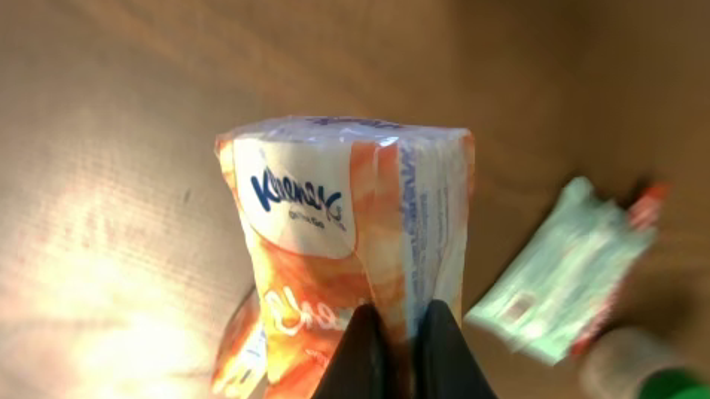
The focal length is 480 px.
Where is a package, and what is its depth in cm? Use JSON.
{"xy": [542, 308], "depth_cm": 36.2}
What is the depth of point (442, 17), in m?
0.33
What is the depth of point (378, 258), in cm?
8.2
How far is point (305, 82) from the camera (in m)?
0.32
